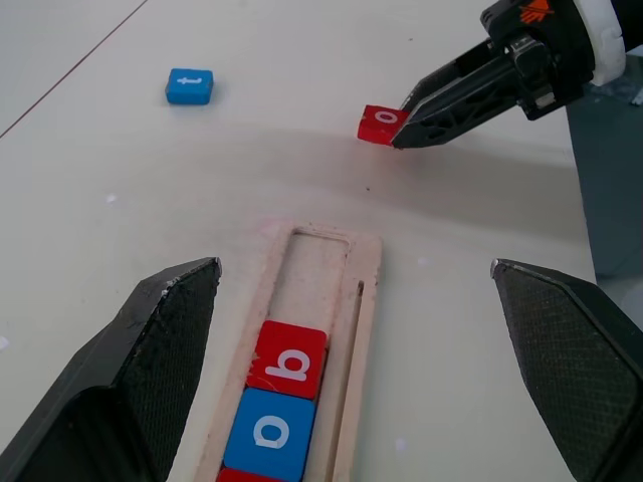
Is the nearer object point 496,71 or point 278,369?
point 278,369

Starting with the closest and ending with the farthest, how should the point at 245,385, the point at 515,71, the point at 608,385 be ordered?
1. the point at 608,385
2. the point at 245,385
3. the point at 515,71

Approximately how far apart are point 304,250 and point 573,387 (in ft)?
0.517

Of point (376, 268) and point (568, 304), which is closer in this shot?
point (568, 304)

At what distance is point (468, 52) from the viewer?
23.5 cm

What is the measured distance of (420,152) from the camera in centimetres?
26.8

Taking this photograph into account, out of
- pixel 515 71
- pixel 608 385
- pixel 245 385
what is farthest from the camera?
pixel 515 71

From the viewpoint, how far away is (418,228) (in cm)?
23.1

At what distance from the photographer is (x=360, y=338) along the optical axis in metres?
0.187

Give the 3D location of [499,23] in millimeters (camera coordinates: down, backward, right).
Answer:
(-110, -197, 90)

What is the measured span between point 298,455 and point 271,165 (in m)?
0.170

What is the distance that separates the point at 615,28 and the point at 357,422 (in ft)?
0.684

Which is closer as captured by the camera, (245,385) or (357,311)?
(245,385)

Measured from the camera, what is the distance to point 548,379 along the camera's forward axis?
7.9 centimetres

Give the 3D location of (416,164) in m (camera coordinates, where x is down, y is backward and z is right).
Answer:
(-0.052, -0.262, 0.063)

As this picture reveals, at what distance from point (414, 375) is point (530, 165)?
0.566 ft

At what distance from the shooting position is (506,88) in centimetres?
19.9

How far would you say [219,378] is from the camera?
0.587ft

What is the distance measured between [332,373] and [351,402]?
0.015 m

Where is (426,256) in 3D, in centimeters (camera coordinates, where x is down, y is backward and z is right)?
(0.8, -22.0, 5.9)

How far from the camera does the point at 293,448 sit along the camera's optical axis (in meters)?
0.155

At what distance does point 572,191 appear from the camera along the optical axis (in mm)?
255

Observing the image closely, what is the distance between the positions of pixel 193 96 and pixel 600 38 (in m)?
0.243
